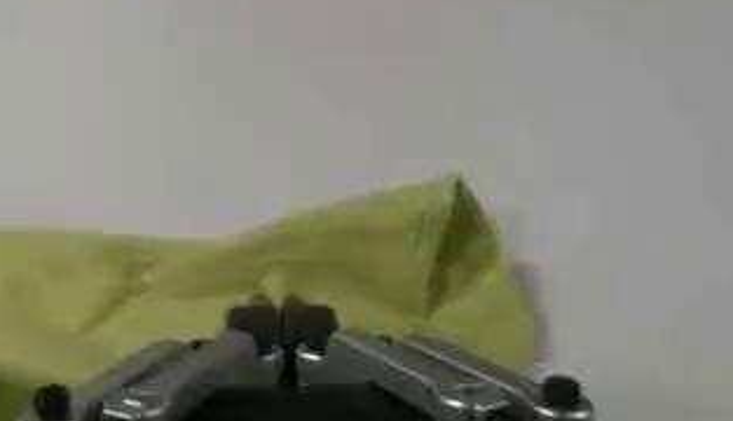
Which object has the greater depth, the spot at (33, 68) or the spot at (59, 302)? The spot at (33, 68) is more distant.
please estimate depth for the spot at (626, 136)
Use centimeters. Around 39 centimetres.
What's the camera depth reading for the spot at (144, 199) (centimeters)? Roughly 34 centimetres.
